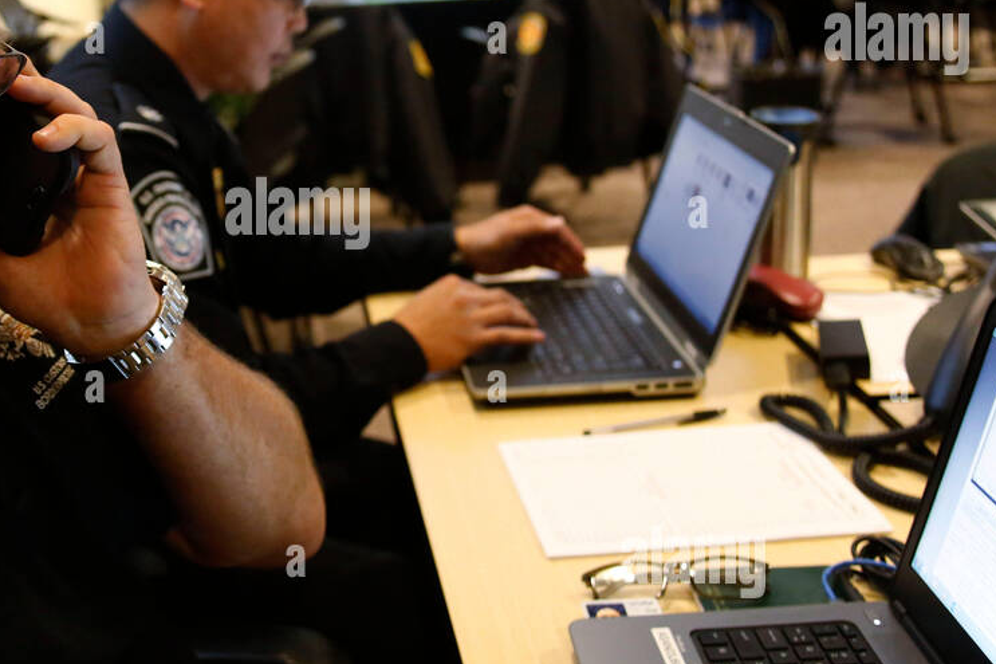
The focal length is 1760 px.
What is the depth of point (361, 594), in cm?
122.1
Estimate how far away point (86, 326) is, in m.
0.951
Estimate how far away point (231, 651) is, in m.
1.035
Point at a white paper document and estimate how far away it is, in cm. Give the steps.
Position in the image: (682, 490)
Edge pixels: (516, 490), (889, 521)
Size in pixels = √((889 - 516)² + (521 - 490)²) = 374 px
Physical size ≈ 23.1 cm
Depth = focal length × physical size / size in pixels = 1760 × 23.1 / 374 = 108.7 cm
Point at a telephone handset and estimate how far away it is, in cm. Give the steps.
Position in the image: (16, 177)
Edge pixels: (12, 254), (18, 101)
Size in pixels = √((18 - 12)² + (254 - 101)²) = 153 px
Physical size ≈ 8.0 cm
Depth = focal length × physical size / size in pixels = 1760 × 8.0 / 153 = 92.0 cm
